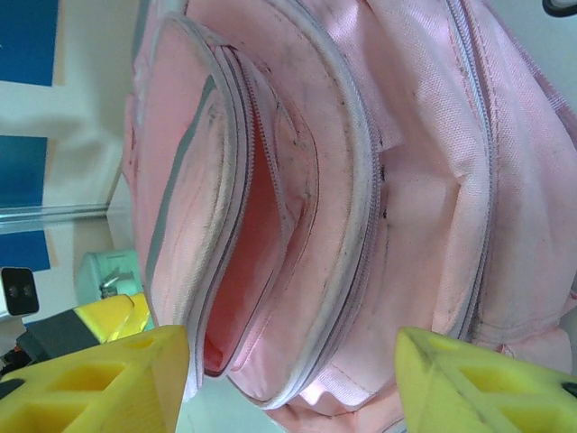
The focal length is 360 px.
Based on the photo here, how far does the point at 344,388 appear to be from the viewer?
19.5cm

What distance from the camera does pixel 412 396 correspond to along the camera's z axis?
8.2 cm

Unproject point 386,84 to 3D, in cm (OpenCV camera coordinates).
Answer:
(4.2, -5.6, 15.0)

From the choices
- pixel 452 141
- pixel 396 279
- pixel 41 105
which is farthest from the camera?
pixel 41 105

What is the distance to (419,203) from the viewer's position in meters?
0.148

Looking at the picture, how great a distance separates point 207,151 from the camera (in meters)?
0.136

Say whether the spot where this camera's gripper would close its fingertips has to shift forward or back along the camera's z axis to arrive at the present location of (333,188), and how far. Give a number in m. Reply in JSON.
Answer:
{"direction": "forward", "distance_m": 0.049}

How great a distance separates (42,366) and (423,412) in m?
0.079

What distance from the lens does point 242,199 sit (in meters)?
0.133

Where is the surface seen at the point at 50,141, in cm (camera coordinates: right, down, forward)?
(-43.0, -13.7, 63.8)

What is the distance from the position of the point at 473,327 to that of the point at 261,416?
335 mm

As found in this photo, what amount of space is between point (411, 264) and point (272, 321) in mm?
79

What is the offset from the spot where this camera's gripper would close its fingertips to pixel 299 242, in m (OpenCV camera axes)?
(0.005, -0.022, 0.067)

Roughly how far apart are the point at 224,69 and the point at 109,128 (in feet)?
2.035

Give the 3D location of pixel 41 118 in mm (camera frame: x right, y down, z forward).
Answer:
(-411, -164, 586)

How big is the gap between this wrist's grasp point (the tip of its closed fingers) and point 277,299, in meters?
0.089

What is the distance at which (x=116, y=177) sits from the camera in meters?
0.787

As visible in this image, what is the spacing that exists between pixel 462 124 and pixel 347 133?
41 millimetres

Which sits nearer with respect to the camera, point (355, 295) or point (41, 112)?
point (355, 295)

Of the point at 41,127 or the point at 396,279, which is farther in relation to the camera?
the point at 41,127

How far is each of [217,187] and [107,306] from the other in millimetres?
207

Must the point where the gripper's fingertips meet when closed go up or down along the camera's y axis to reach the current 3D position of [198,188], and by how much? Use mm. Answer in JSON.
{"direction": "up", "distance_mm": 45}

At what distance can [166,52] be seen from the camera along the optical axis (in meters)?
0.175

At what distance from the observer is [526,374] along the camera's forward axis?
0.067 metres

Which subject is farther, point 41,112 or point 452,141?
point 41,112

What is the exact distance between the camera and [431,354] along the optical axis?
2.92 inches

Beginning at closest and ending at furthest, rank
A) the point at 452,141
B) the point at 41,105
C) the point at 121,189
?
the point at 452,141
the point at 41,105
the point at 121,189
